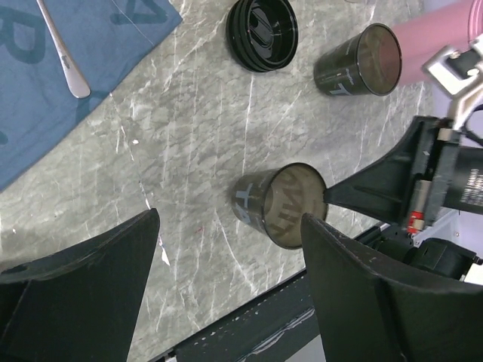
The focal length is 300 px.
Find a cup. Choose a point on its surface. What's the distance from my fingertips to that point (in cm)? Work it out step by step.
Where the fingertips would meet: at (228, 218), depth ≈ 14.9 cm
Cup: at (364, 65), depth ≈ 36.4 cm
Forward = object depth − fingertip depth = 36.4 − 14.9 = 21.5 cm
Right of the fingertips ≈ 16.1 cm
Down from the fingertips ≈ -16.3 cm
Distance = √(forward² + right² + down²) = √(21.5² + 16.1² + (-16.3)²) = 31.4 cm
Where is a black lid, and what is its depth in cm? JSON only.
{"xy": [262, 29], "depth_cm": 35.4}
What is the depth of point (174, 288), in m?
0.365
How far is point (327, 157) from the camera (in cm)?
46.9
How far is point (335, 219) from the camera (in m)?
0.491
